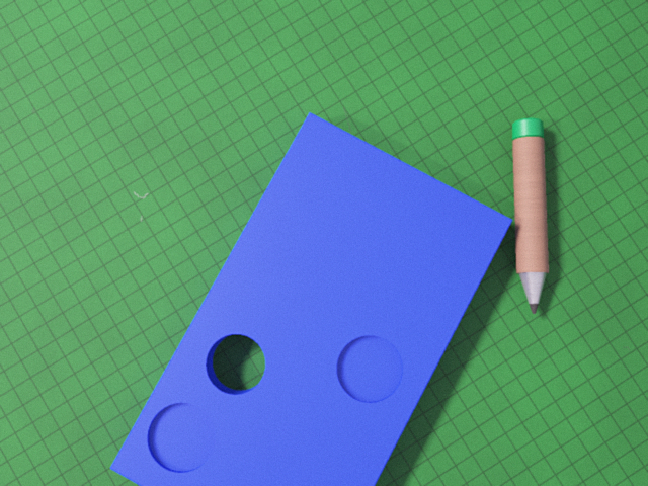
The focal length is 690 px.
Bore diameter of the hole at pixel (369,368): 0.030 m
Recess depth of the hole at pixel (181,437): 0.003 m
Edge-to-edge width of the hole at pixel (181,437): 0.031 m
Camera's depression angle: 84°
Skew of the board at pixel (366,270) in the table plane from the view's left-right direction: 61°
